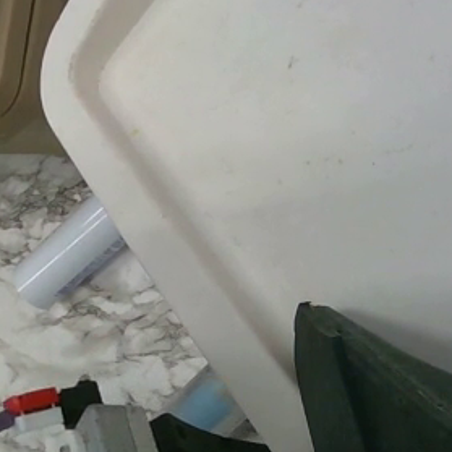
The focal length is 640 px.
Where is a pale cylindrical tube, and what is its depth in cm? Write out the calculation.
Pixel: (86, 240)
Edges: (50, 236), (86, 278)
Apparent span = √((86 - 50)² + (278 - 236)²) = 55 px
Actual span ≈ 4.2 cm
Depth = focal length × actual span / apparent span = 640 × 4.2 / 55 = 48.9 cm
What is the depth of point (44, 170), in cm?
55.4
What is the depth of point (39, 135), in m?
0.42
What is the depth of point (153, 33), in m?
0.19
